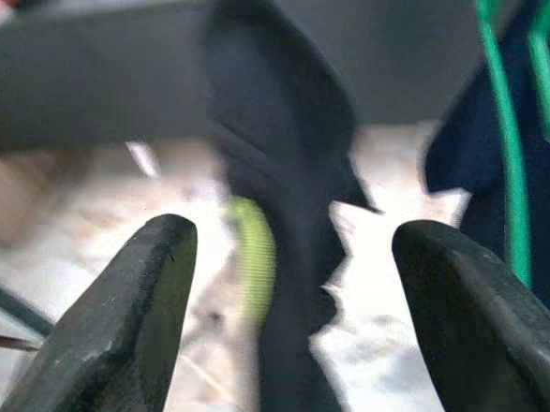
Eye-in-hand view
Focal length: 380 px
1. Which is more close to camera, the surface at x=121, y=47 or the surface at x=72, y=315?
The surface at x=72, y=315
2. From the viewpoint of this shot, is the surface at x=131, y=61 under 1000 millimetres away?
Yes
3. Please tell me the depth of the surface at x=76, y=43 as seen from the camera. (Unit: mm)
About 805 millimetres
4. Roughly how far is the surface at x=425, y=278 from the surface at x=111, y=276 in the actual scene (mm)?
About 64 millimetres
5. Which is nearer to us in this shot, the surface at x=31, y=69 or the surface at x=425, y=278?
The surface at x=425, y=278
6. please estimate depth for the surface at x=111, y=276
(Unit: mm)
About 65 millimetres
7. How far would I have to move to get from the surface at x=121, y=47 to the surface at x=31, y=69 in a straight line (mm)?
About 223 millimetres
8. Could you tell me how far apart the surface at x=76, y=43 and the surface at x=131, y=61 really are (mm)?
About 119 millimetres
